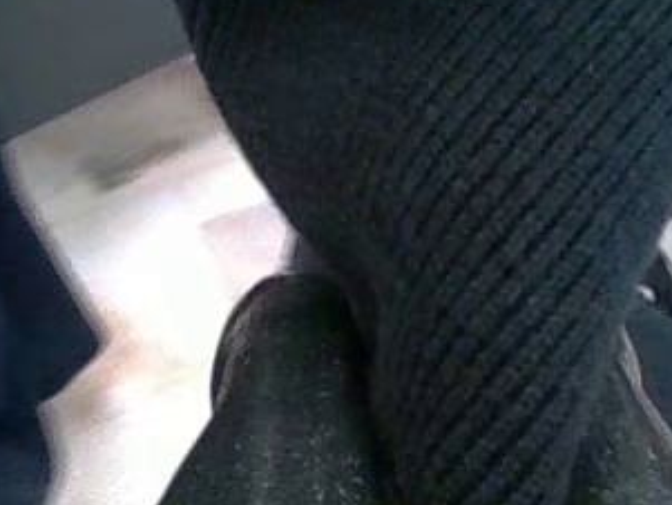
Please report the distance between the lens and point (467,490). 5.6 centimetres.
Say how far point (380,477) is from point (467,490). 0.6 centimetres.
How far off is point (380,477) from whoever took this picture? 5.9 centimetres.
